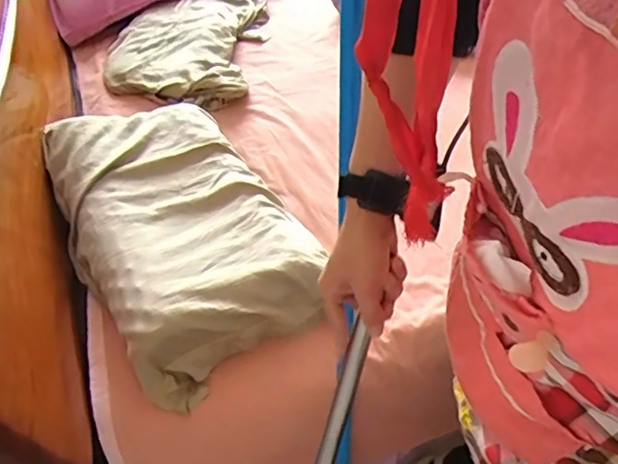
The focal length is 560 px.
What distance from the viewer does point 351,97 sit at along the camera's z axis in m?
0.597

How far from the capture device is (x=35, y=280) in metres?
0.884

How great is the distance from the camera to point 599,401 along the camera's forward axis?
33.8 centimetres

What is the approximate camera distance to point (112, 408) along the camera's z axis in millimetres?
832

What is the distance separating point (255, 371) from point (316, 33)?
114.2 centimetres

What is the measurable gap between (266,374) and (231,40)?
107.7 cm

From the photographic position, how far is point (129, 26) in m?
1.573

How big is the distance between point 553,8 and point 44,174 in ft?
3.485

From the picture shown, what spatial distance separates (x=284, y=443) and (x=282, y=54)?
3.701ft

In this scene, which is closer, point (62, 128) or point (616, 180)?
point (616, 180)

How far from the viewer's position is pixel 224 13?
1703 mm

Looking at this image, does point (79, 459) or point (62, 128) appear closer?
point (79, 459)

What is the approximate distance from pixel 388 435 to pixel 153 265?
0.509 m

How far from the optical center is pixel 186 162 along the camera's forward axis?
112.6 cm

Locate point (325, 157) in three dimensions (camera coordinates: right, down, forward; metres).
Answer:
(0.038, -0.176, 1.319)

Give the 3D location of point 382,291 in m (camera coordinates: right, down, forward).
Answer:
(0.070, 0.057, 0.534)

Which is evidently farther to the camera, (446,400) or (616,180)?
(446,400)

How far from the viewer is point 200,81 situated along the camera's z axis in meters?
1.418

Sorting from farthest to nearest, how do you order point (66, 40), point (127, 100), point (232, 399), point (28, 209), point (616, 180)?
1. point (66, 40)
2. point (127, 100)
3. point (28, 209)
4. point (232, 399)
5. point (616, 180)

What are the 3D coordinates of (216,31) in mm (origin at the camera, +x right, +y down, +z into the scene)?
(-267, -578, 1619)

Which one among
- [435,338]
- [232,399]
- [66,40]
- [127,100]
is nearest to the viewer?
[232,399]

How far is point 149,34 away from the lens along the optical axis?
1.572m

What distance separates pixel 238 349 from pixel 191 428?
14.1 centimetres
